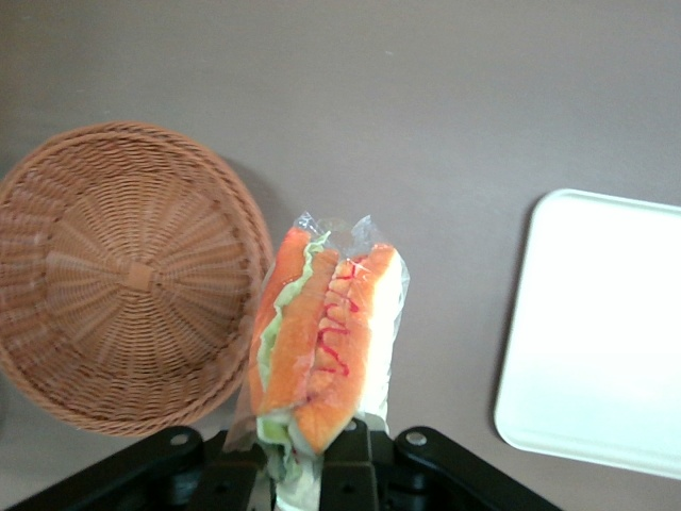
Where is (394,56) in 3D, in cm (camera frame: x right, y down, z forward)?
(5.2, -20.7, 41.6)

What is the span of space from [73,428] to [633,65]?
0.693m

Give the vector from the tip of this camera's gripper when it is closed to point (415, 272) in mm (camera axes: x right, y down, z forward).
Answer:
(86, -41, 261)

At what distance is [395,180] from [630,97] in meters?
0.246

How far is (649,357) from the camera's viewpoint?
16.33 inches

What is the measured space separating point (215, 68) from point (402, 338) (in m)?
0.339

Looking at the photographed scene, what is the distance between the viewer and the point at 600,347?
0.416 meters

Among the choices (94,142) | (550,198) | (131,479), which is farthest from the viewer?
(550,198)

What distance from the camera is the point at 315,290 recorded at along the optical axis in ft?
0.503

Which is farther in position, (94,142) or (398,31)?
(398,31)

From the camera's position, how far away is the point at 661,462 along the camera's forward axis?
41.9 cm

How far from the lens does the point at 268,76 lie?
0.422 m

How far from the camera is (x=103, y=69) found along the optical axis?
429mm

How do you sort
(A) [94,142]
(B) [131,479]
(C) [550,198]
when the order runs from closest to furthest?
(B) [131,479], (A) [94,142], (C) [550,198]

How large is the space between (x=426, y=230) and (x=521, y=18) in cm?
23.1

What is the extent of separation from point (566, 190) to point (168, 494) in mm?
424

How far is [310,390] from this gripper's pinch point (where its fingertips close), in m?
0.053

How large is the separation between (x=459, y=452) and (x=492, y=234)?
1.140 feet

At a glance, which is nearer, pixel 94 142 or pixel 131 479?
pixel 131 479

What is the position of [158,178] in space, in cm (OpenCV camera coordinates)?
(-18.7, -8.3, 41.4)

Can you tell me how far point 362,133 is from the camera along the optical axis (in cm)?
42.1

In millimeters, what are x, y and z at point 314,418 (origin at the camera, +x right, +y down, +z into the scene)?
(-7, 41, 106)

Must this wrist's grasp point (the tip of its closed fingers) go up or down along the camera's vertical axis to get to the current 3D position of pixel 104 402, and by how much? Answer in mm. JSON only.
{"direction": "down", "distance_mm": 89}

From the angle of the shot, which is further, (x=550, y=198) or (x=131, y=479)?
(x=550, y=198)

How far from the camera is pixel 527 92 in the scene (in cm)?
41.2

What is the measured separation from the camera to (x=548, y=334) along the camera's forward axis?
1.371ft

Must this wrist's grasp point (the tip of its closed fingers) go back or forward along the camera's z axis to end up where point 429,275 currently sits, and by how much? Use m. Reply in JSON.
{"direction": "forward", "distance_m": 0.261}
